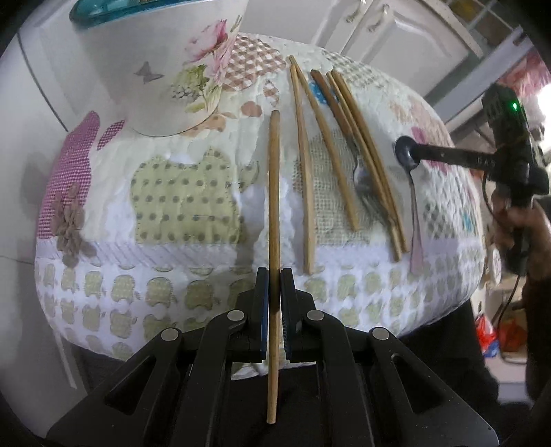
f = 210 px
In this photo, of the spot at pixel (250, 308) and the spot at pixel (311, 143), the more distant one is the spot at pixel (311, 143).
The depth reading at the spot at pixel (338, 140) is 0.187 metres.
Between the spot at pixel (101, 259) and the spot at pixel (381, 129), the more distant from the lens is the spot at pixel (381, 129).
